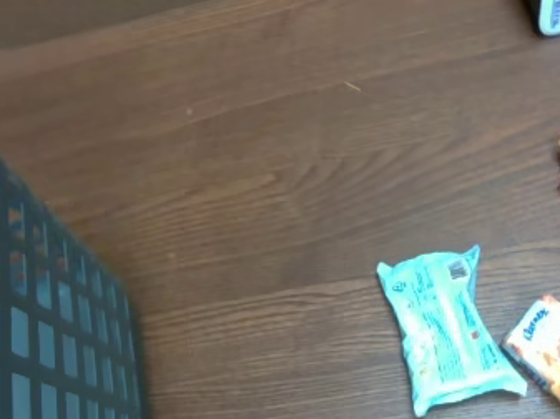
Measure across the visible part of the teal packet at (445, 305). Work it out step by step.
True size ≈ 11.9 cm
Opposite edges: (431, 253), (469, 396)
Apparent size = √((469 - 431)² + (396 - 253)²) = 148 px
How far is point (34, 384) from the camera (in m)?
0.272
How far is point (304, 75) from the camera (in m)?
0.554
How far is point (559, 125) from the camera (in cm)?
48.6
